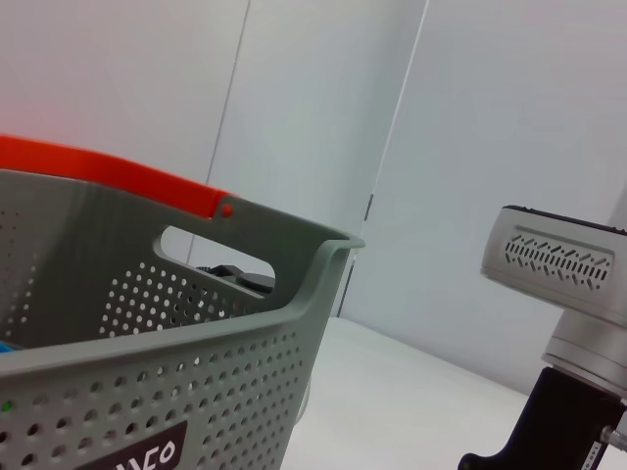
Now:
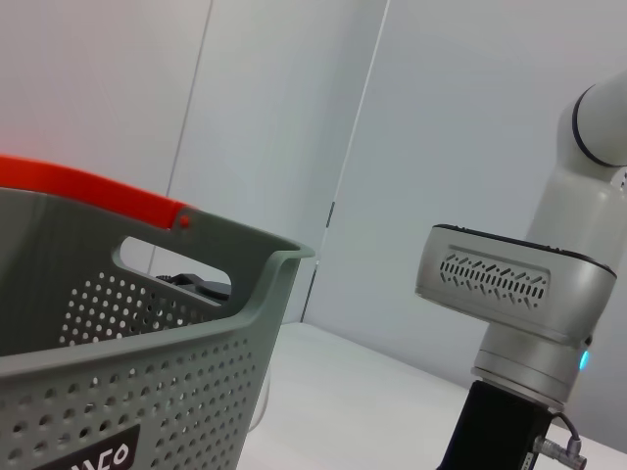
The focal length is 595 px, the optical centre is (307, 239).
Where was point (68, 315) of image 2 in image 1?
[108, 306]
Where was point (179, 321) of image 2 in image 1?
[221, 313]
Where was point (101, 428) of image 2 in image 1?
[147, 424]
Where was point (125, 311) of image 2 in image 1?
[166, 302]
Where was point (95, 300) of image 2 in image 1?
[136, 290]
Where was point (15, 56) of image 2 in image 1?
[55, 40]
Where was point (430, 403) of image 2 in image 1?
[475, 403]
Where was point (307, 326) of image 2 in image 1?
[344, 321]
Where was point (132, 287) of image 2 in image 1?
[173, 278]
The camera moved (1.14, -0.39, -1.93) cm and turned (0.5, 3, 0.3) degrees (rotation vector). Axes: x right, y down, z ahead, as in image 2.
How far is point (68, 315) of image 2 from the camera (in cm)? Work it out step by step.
In image 1: (108, 306)
Lens distortion: small
Corrected for the turn = (108, 306) rotated by (-0.5, -3, -0.3) degrees = (73, 314)
Parallax in x = 73 - 68 = 5 px, too small to triangulate
Depth by eye ~ 48.5 cm
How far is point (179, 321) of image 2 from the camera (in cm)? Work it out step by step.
In image 1: (221, 313)
Lens distortion: small
Corrected for the turn = (221, 313) rotated by (-0.5, -3, -0.3) degrees = (189, 320)
Parallax in x = 189 - 179 = 10 px
Pixels from centre = 189 - 307 = -118 px
Depth = (focal length * move right - pixels from centre * move ahead) / parallax = (595 * 1.14 - (-118) * (-1.93)) / 10 = (678.3 - 227.74) / 10 = 450.56 / 10 = 45.1 cm
